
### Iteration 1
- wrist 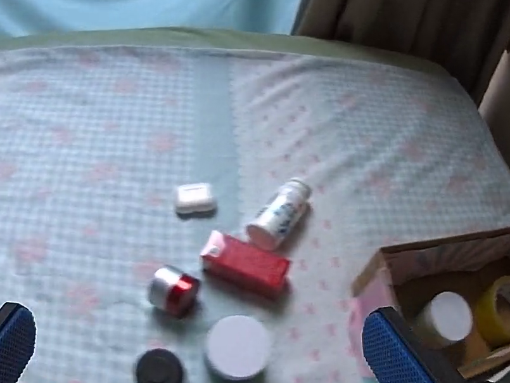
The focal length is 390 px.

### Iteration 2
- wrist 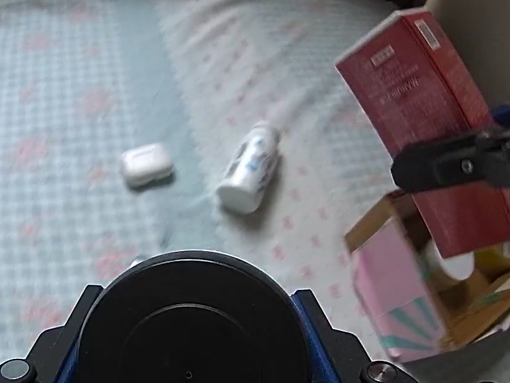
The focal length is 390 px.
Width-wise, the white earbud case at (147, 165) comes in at 5.9 cm.
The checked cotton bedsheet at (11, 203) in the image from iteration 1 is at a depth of 52.9 cm.
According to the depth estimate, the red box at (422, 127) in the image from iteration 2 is 14.7 cm from the camera.
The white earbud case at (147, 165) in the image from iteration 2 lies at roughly 42.9 cm from the camera.
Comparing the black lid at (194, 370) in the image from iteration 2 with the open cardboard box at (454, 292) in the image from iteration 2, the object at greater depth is the open cardboard box.
